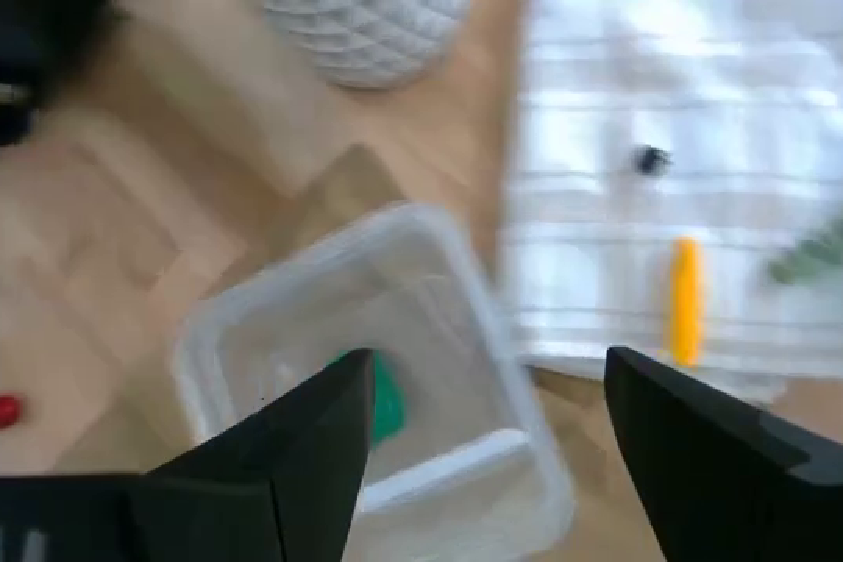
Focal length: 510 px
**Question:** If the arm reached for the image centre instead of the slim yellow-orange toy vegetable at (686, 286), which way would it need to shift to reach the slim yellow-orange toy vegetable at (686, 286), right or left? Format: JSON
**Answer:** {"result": "right"}

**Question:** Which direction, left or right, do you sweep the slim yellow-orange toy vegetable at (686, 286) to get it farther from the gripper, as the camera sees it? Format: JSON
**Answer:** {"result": "right"}

